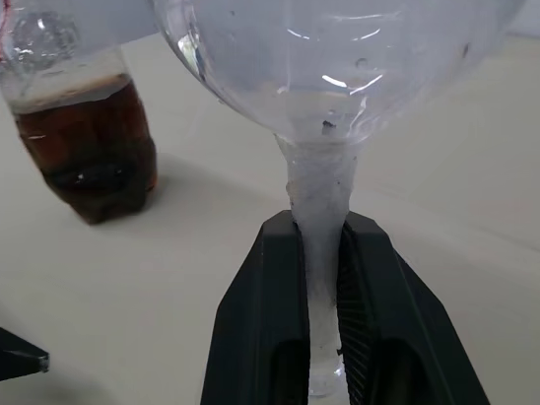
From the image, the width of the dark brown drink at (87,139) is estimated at 6.9 centimeters.
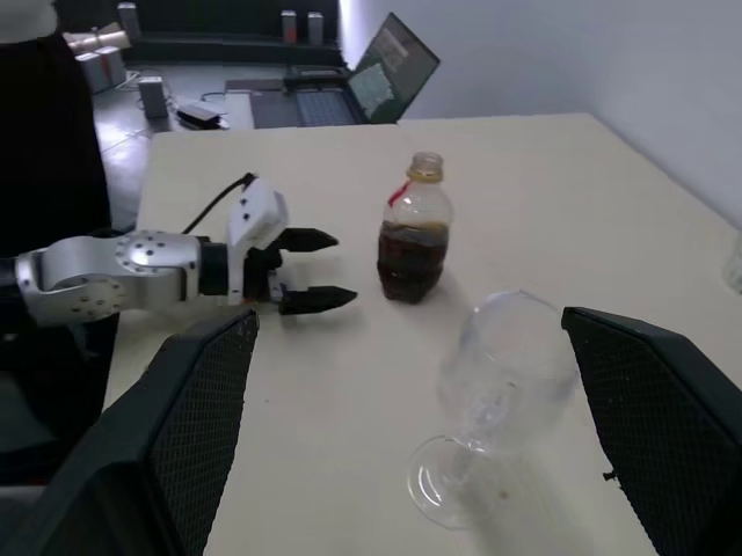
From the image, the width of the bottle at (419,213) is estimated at 5.9 centimeters.
